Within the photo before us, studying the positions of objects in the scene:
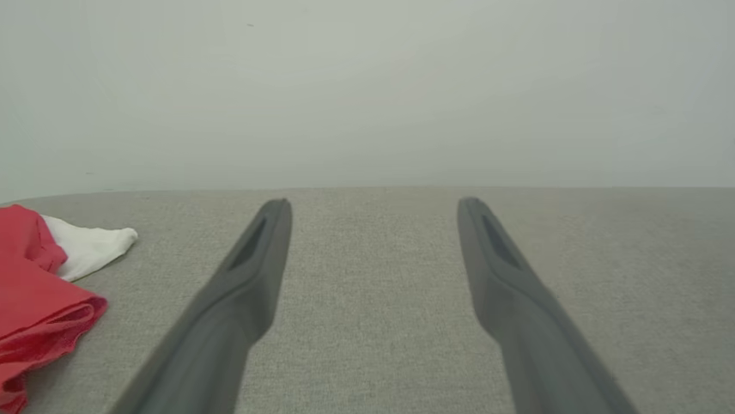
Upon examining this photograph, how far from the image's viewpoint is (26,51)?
570 mm

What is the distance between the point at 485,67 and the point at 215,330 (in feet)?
2.033

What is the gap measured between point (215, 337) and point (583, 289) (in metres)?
0.323

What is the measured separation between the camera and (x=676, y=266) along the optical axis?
1.164 feet

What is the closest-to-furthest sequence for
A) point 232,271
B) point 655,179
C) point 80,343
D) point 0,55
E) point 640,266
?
point 232,271 < point 80,343 < point 640,266 < point 0,55 < point 655,179

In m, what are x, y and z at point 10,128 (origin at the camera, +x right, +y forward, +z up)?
(-0.527, 0.621, 0.116)

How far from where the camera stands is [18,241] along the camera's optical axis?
1.075ft

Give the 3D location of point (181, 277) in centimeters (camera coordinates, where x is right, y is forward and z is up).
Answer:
(-14.3, 33.3, -5.5)

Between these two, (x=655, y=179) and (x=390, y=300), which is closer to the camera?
(x=390, y=300)

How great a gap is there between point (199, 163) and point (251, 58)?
0.609 feet

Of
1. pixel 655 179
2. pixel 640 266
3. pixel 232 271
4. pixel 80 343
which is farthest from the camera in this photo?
pixel 655 179

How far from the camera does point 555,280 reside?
335 mm

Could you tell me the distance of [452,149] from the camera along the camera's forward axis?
2.198 ft

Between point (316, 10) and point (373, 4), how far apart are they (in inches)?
3.13

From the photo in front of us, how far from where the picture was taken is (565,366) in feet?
0.202

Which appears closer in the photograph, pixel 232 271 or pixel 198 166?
pixel 232 271

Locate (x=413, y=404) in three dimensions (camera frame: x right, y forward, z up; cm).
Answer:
(2.6, 24.1, -11.2)

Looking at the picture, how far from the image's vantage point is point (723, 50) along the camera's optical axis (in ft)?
2.026

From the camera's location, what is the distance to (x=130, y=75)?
59.2cm

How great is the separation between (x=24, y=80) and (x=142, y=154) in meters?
0.182

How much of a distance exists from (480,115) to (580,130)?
178 mm

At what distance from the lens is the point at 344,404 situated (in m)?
0.242

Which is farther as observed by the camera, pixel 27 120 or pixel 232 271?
pixel 27 120
